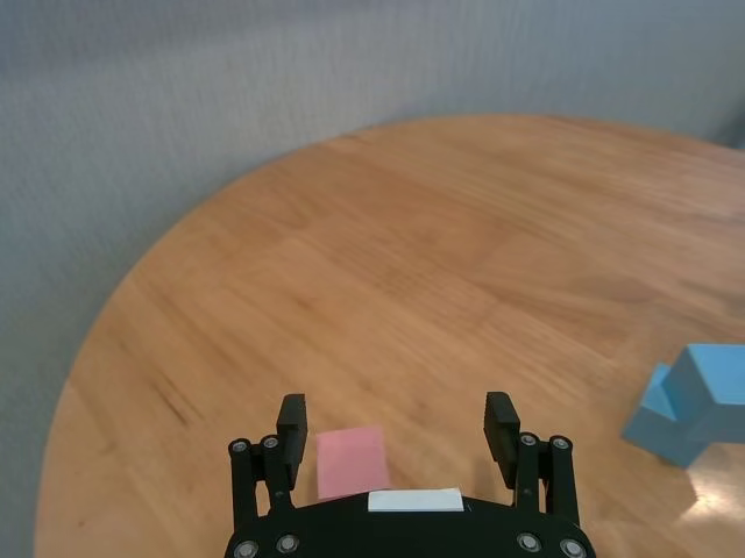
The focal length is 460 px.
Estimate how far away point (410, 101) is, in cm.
51.9
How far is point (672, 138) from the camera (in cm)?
44.5
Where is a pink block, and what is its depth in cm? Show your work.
Location: (353, 467)
Edge pixels: (318, 467), (384, 457)
Apparent size = sqrt((384 - 318)^2 + (467 - 457)^2) = 67 px
Actual size ≈ 2.9 cm
Distance from the camera = focal length * actual size / apparent size = 460 * 2.9 / 67 = 19.9 cm
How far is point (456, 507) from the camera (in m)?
0.104
